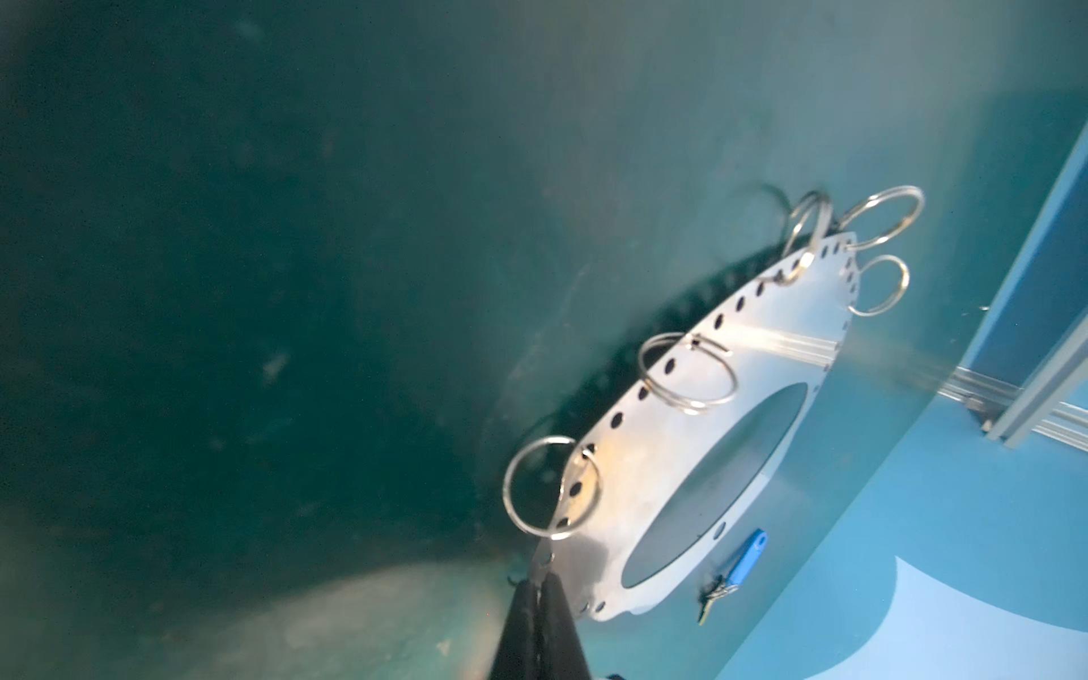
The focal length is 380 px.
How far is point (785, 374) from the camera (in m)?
0.155
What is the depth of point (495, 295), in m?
0.065
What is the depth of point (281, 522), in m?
0.061
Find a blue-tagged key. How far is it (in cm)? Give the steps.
Location: (727, 584)
Opposite edges: (698, 619), (767, 534)
Apparent size = √((767 - 698)² + (619 - 534)²) = 109 px
Actual size ≈ 7.8 cm
Depth = focal length × actual size / apparent size = 380 × 7.8 / 109 = 27.2 cm
